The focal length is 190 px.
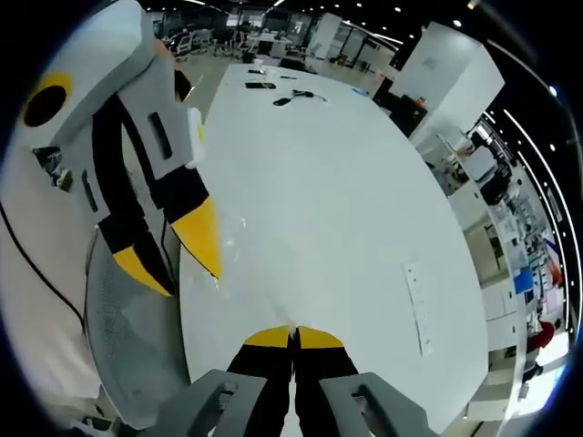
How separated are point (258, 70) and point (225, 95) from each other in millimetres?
563

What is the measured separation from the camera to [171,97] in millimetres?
59

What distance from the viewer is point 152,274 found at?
98 millimetres

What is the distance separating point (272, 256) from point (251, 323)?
14.7 cm

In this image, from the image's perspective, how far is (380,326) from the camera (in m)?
0.390

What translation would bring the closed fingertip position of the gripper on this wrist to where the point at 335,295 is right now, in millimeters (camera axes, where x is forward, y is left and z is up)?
(272, -83, -81)

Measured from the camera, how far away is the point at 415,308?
43.8 cm

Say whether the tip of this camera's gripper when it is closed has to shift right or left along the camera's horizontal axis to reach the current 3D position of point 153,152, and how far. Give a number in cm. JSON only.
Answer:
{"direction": "left", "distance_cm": 7.7}

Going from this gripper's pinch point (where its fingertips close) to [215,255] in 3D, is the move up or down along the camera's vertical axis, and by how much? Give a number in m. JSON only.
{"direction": "up", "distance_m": 0.043}

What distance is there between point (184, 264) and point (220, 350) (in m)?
0.184

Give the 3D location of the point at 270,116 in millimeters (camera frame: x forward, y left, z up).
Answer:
(660, 90, 468)

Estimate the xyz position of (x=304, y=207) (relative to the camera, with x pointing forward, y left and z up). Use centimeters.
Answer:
(48.8, -3.1, 6.7)

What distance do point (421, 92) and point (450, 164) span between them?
1.201 meters

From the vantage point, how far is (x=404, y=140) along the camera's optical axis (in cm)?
96.9

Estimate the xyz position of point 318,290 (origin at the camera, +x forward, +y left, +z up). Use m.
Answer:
(0.395, -0.055, -0.123)

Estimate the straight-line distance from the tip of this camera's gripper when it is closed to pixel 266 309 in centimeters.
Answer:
24.8

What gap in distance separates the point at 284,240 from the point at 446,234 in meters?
0.733

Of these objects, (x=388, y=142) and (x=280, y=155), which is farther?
(x=388, y=142)

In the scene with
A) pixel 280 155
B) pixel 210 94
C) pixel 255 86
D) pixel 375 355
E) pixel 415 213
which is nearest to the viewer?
pixel 375 355

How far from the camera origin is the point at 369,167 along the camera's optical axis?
66.5 cm

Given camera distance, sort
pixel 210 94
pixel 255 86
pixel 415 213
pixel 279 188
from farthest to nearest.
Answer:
1. pixel 255 86
2. pixel 210 94
3. pixel 415 213
4. pixel 279 188

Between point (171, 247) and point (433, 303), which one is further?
point (433, 303)

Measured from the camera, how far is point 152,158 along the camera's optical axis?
6.8 centimetres

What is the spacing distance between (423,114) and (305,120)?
2.203 meters

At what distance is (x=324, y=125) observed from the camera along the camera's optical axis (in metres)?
0.730

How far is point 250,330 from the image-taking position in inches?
12.68
